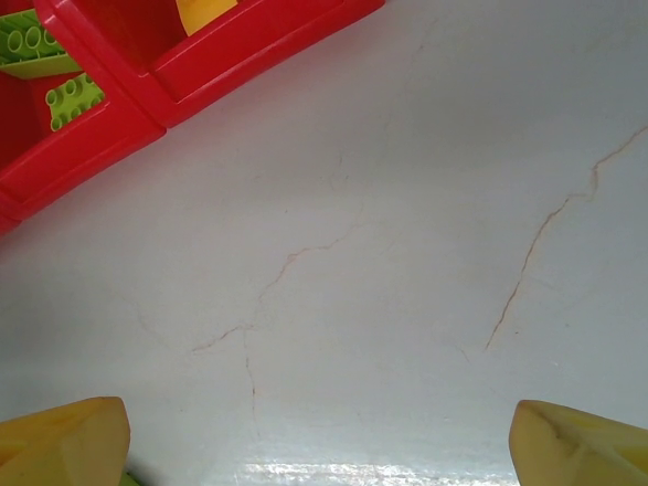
How much reach is still needed along the approach axis to get level with the green brick at [27, 52]? Tell me briefly. Answer: Roughly 8.9 inches.
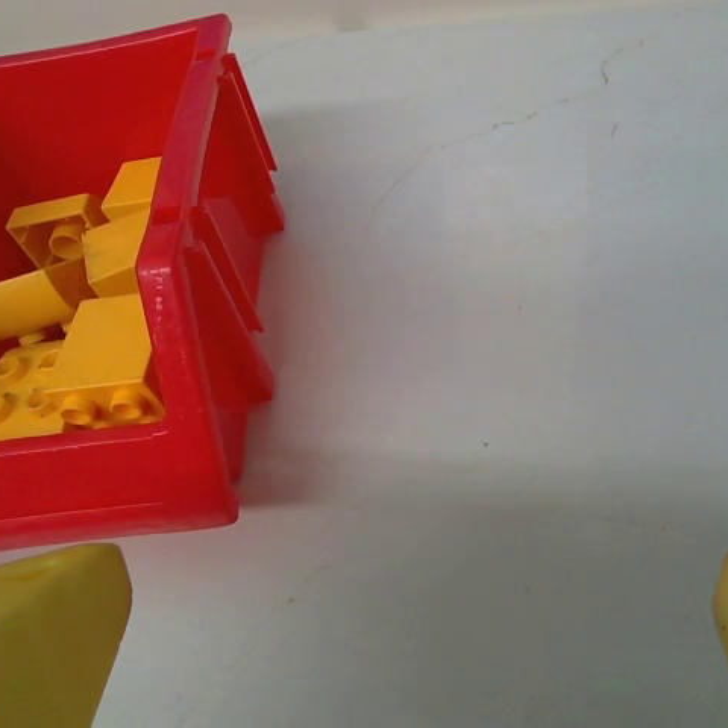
How much reach is still needed along the approach axis to get level with the red tray at [31, 128]? Tell me briefly. Answer: Roughly 7.3 inches.
